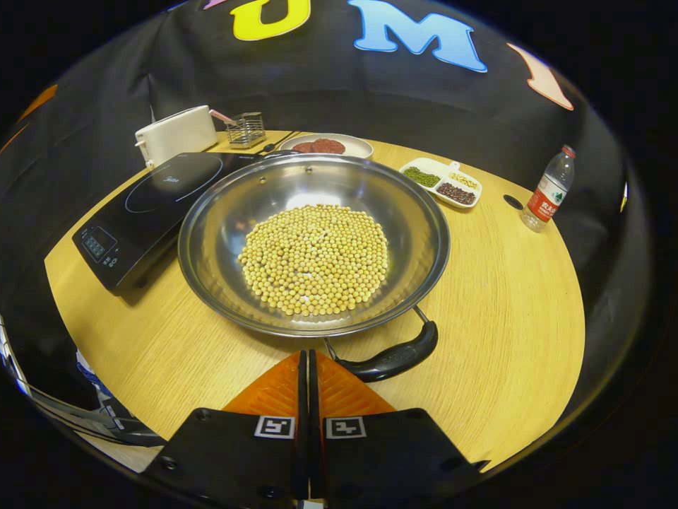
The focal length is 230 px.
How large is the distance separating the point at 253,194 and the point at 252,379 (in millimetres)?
247

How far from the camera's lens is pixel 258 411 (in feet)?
0.231

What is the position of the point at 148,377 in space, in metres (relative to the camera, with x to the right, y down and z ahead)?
(-0.193, 0.147, 0.140)

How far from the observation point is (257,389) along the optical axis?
0.291ft

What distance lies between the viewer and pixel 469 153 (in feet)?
1.686

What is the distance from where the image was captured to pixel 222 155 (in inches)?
14.62

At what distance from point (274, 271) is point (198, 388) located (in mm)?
161

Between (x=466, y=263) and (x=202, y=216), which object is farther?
(x=466, y=263)

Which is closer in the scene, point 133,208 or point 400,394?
point 400,394

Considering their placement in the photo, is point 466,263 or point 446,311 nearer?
point 446,311

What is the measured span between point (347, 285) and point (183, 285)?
0.644ft

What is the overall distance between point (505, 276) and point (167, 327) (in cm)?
44.1

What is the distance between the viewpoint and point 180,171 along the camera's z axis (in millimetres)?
332

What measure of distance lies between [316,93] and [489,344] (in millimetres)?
771

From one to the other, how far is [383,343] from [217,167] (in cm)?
39.7

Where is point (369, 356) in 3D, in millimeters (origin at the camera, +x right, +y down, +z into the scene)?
(31, 107, 192)

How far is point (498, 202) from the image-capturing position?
1.311ft

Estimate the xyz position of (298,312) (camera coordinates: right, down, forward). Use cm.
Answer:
(-3.8, 6.3, 20.6)

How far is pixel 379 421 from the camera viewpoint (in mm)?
62

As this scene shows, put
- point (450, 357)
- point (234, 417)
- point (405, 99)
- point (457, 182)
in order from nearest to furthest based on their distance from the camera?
1. point (234, 417)
2. point (450, 357)
3. point (457, 182)
4. point (405, 99)

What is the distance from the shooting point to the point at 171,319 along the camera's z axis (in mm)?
193

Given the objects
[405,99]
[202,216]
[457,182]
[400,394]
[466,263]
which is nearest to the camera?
[400,394]

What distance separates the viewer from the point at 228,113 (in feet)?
2.022
